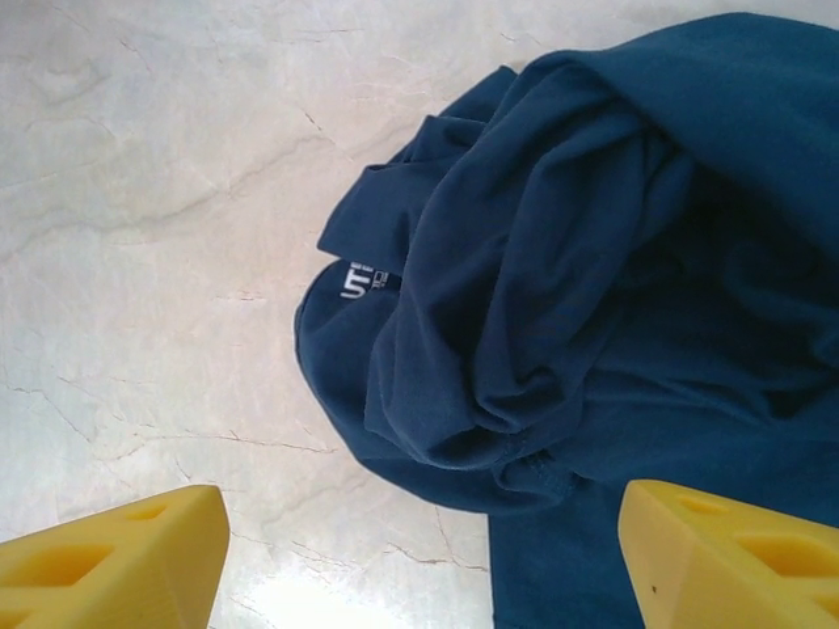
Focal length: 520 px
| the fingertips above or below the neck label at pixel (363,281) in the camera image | below |
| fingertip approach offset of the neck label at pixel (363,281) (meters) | 0.159 |
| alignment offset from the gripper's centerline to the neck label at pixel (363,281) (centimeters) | left by 2.6; down by 2.1 |
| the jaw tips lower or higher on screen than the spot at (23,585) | higher |
